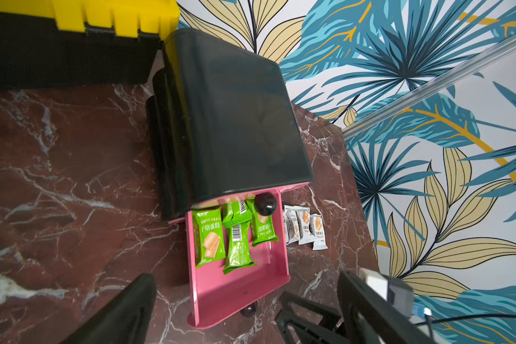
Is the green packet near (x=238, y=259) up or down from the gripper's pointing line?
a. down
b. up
a

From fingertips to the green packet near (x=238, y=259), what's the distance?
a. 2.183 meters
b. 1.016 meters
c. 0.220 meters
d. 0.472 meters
c

